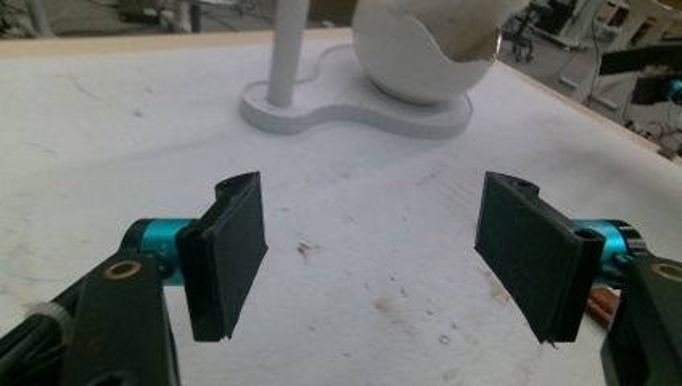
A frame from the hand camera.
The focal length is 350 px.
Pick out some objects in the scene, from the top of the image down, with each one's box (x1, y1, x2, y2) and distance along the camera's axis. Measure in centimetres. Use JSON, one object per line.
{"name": "white bowl", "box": [352, 0, 500, 105], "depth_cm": 28.4}
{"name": "white plastic stand", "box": [240, 0, 473, 138], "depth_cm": 31.5}

